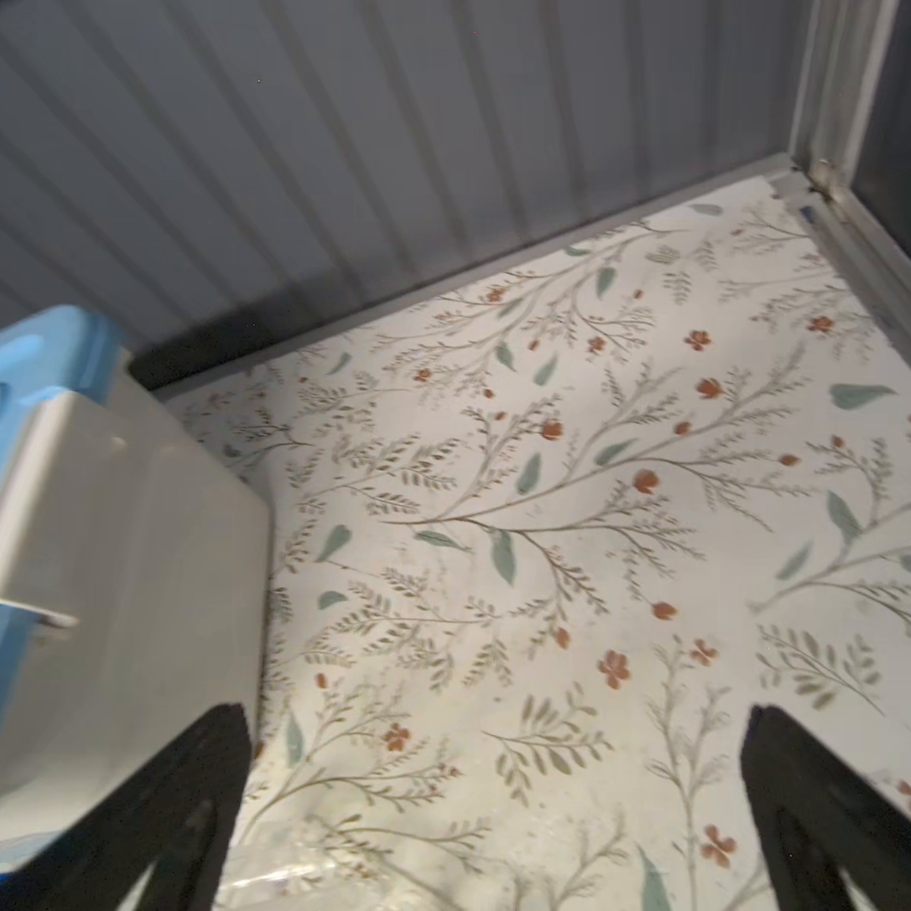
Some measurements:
Q1. Which way to the bin at 29,545 from the tool tip, left or right?
A1. left

Q2. how far ahead along the gripper direction is the bin at 29,545
Answer in cm.
A2. 9.7

